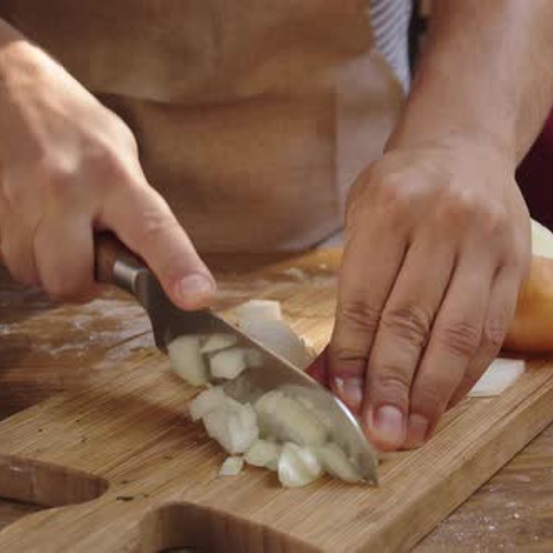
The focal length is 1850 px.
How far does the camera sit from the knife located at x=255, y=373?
88.1 centimeters.

